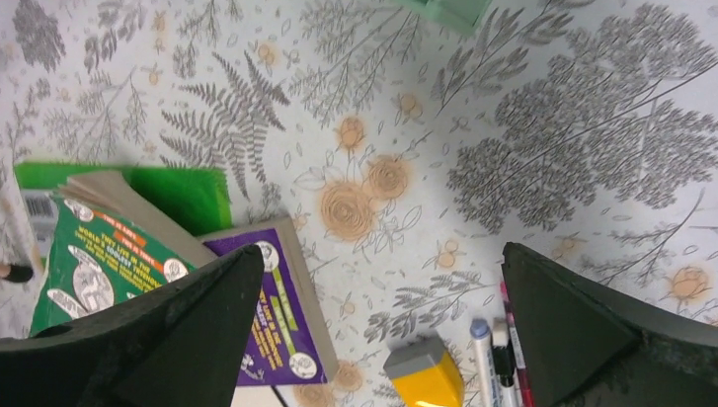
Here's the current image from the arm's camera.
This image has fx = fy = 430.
Prompt: Give me the depth of the spot at [578, 31]. [millimetres]
Response: 219 mm

Prompt: Need the closer of the spot at [535, 258] and the spot at [227, 20] to the camera.
Response: the spot at [535, 258]

Prompt: Roughly how far is the spot at [68, 32] from the spot at [535, 258] in the actual scene in millimetres?
Response: 414 mm

